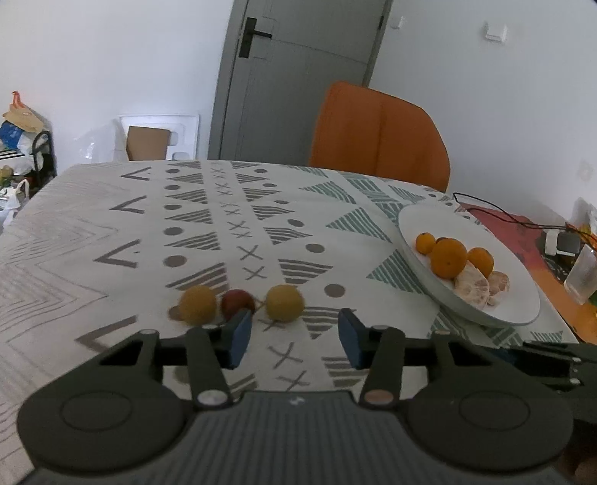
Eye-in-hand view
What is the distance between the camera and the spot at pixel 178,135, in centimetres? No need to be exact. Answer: 141
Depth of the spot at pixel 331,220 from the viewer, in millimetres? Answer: 333
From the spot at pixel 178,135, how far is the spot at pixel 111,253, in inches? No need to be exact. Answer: 57
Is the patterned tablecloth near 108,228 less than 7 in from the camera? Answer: nope
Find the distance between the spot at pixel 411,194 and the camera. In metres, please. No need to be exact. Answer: 0.49
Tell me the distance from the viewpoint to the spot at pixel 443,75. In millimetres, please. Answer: 1026
